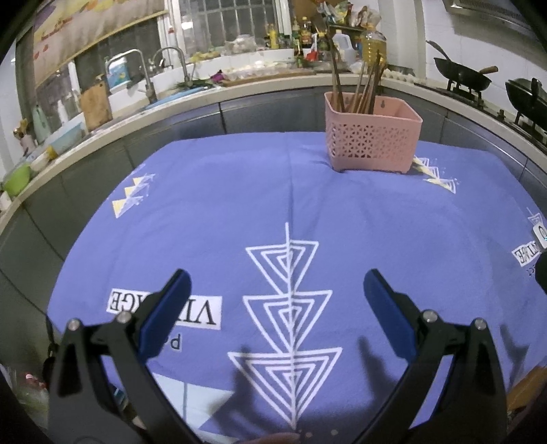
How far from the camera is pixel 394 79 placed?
2.562 ft

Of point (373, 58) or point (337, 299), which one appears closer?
point (337, 299)

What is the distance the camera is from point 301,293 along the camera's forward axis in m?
0.201

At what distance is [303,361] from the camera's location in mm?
153

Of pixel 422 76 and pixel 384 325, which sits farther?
pixel 422 76

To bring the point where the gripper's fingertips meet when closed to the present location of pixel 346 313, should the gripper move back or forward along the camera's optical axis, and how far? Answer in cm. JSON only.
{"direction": "forward", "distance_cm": 5.0}

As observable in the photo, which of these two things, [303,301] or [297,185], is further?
[297,185]

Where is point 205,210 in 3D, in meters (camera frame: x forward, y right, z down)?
(0.301, -0.105, -0.009)

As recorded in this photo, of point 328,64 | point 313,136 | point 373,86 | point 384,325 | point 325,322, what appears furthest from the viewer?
point 328,64

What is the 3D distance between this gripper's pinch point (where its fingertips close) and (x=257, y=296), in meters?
0.087

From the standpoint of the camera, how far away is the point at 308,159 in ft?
1.236

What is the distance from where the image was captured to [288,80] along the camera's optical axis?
2.184 ft

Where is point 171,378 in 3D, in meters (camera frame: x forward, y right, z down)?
(0.138, -0.101, 0.155)

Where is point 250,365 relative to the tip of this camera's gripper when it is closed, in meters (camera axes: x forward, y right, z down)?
(0.023, -0.024, 0.098)

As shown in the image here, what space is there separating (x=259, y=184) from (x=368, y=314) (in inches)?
9.61

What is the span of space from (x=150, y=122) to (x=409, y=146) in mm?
755

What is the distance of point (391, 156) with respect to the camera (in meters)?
0.314

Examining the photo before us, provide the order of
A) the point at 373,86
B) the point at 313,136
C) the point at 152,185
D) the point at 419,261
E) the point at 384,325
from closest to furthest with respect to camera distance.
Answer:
the point at 384,325, the point at 419,261, the point at 373,86, the point at 152,185, the point at 313,136

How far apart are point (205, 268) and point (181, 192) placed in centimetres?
17.6

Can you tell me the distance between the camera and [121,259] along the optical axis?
243 millimetres

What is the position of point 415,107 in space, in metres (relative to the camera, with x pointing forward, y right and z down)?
(0.664, 0.587, -0.461)

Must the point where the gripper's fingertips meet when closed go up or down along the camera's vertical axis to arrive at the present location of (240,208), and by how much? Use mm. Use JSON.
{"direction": "up", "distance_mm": 45}

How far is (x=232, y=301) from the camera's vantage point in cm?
19.9

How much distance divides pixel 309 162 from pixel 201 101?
0.499 m

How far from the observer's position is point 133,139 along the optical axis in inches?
23.45

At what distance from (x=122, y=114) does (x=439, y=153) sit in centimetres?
141.5

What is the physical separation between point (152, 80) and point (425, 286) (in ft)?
4.472
